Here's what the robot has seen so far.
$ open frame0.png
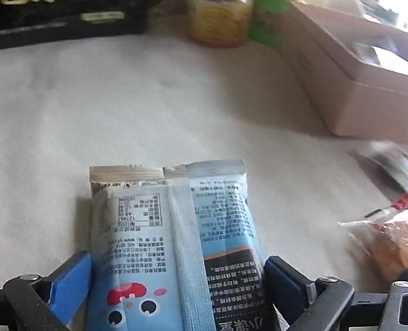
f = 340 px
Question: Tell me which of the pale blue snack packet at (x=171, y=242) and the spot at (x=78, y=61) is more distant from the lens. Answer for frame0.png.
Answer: The spot at (x=78, y=61).

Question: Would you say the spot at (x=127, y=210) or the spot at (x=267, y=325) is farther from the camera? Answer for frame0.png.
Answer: The spot at (x=127, y=210).

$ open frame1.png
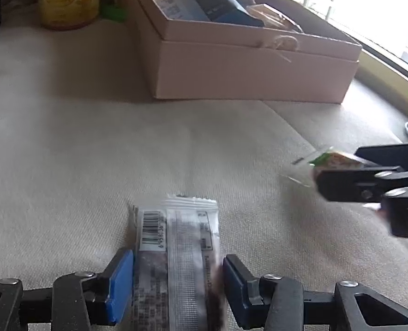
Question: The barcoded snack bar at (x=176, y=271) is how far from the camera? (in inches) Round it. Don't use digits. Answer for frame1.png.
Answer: Six inches.

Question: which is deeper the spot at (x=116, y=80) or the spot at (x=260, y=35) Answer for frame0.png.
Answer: The spot at (x=260, y=35).

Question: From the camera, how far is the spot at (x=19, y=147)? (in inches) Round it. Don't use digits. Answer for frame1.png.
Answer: Eight inches.

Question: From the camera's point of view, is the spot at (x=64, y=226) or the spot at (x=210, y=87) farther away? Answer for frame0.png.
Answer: The spot at (x=210, y=87).

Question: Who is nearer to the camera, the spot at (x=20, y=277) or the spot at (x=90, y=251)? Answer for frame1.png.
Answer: The spot at (x=20, y=277).

